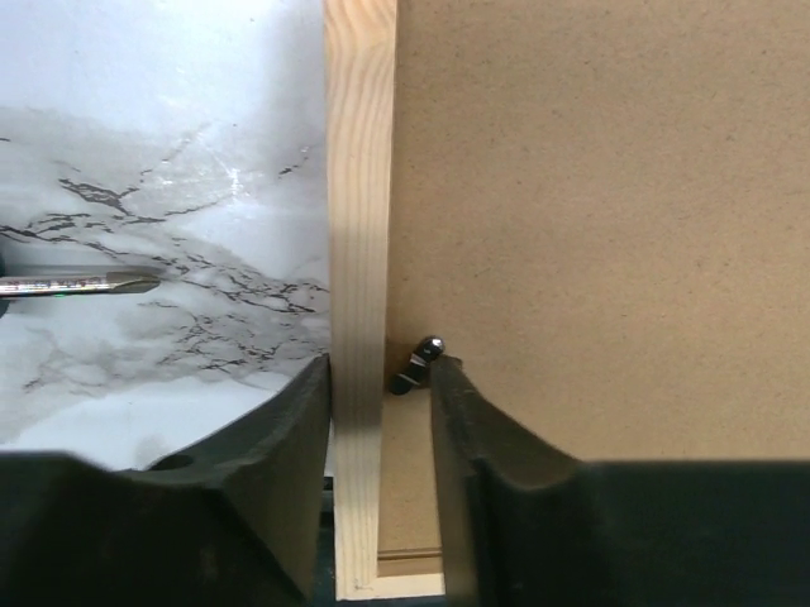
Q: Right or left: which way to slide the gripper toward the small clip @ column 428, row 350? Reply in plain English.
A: From what I can see, right.
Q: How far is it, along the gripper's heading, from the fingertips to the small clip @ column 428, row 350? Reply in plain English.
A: Around 0.6 cm forward.
